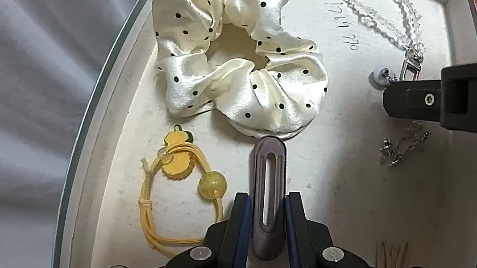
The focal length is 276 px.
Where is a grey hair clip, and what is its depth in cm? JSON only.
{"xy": [267, 196], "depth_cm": 12.9}
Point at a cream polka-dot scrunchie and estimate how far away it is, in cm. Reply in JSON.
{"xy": [238, 58], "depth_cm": 13.7}
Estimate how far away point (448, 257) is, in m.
0.125
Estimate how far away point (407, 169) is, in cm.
14.1
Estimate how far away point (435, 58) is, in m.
0.163
